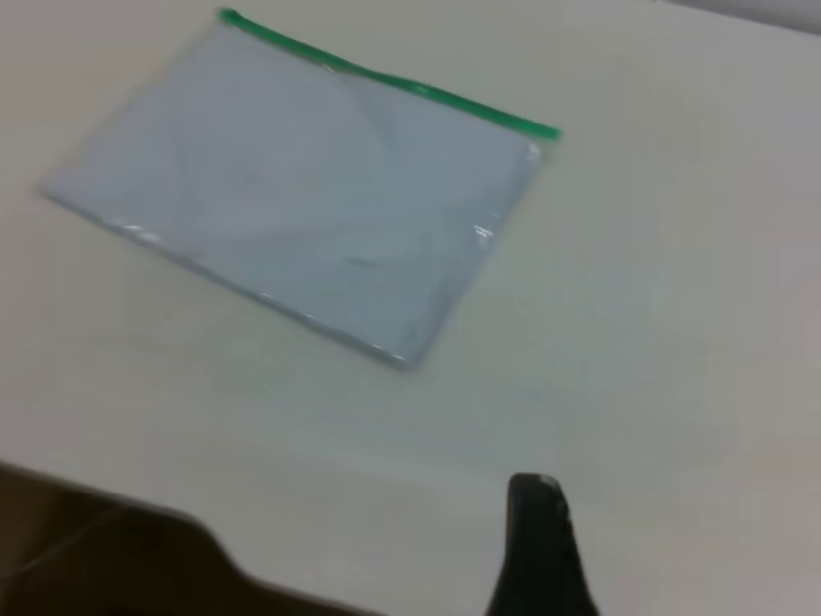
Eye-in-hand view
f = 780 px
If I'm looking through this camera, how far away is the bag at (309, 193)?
23.1in
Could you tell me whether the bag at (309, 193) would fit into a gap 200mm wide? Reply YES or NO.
NO
